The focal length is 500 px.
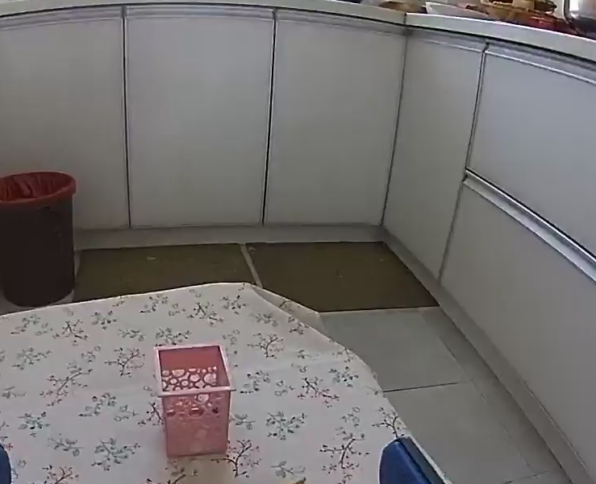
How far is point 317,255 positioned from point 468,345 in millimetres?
567

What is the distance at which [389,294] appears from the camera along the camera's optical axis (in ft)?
4.63

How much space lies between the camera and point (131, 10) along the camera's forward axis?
45.71 inches

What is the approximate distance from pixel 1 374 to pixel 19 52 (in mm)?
953

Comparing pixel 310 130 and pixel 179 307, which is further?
pixel 310 130

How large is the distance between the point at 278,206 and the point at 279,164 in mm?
138

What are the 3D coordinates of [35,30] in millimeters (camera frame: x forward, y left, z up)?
(1099, 655, 591)

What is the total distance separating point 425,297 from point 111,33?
1.14 m

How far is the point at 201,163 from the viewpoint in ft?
4.61

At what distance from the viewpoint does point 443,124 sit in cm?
127.6

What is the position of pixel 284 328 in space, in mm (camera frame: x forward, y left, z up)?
(741, 20, -130)

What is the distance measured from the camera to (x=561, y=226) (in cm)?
87.8

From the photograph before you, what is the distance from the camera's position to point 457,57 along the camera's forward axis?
1.18 metres

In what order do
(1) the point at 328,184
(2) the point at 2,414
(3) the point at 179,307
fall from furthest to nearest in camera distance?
(1) the point at 328,184, (3) the point at 179,307, (2) the point at 2,414

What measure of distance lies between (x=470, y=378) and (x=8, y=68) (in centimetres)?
141.7

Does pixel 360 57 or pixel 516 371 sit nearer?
pixel 516 371

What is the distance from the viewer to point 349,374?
0.66m

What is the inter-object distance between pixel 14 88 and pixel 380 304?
1165mm

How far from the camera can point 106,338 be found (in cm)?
65.5

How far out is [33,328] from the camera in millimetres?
648

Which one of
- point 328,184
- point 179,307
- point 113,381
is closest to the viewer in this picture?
point 113,381

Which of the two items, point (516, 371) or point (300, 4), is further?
point (300, 4)

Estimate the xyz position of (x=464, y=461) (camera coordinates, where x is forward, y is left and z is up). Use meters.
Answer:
(0.869, -0.344, -0.408)
